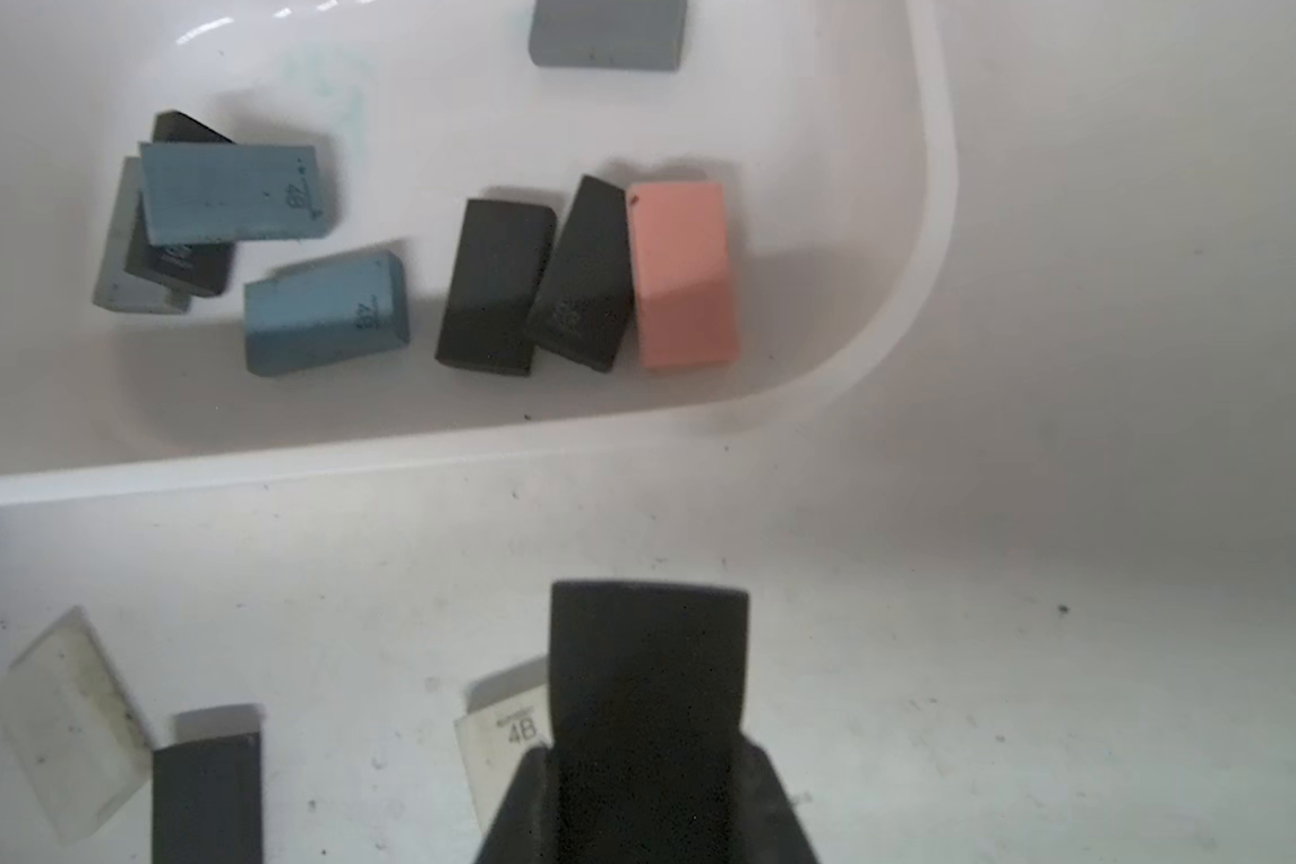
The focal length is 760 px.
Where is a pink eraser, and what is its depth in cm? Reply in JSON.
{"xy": [674, 213], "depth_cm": 19.9}
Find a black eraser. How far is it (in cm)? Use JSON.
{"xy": [508, 232], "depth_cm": 21.1}
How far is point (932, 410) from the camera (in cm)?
19.7
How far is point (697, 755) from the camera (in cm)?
8.6
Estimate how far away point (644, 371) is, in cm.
20.7
